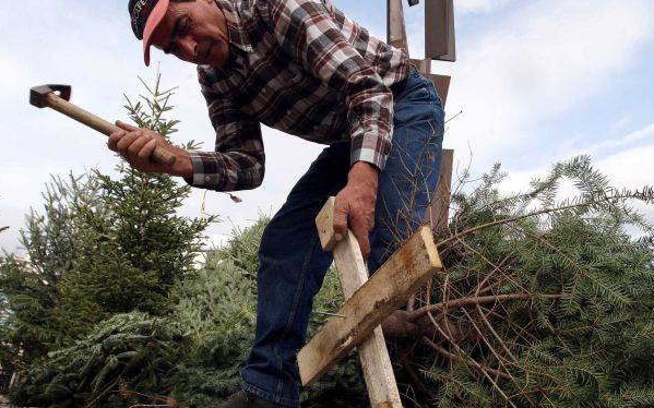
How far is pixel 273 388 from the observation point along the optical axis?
3.01 metres

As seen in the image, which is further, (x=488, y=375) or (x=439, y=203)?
(x=439, y=203)

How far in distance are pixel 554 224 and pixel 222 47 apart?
1565 mm

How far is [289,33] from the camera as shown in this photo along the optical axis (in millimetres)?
2703

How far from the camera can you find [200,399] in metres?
4.31

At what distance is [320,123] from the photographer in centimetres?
300

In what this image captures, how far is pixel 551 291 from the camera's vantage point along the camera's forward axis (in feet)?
8.03

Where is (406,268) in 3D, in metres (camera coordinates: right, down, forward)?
(0.25, 0.20, 2.02)

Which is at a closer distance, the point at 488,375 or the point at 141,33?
the point at 488,375

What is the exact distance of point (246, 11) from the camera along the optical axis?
2.82m

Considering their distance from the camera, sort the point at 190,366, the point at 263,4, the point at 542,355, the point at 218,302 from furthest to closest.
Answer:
the point at 218,302
the point at 190,366
the point at 263,4
the point at 542,355

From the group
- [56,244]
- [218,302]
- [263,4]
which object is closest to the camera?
[263,4]

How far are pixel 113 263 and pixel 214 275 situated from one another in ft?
3.51

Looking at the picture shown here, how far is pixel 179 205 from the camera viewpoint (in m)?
7.37

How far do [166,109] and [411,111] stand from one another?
556 cm

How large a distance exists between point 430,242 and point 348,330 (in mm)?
497

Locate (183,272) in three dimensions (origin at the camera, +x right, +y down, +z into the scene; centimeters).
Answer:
(-158, 75, 720)

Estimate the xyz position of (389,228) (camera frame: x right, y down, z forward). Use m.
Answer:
(0.26, 0.10, 2.69)

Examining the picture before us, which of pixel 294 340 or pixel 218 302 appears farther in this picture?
pixel 218 302

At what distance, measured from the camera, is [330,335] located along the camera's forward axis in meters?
2.38

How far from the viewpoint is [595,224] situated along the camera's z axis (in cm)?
261

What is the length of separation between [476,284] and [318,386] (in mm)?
1837

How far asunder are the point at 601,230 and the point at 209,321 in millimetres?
3917
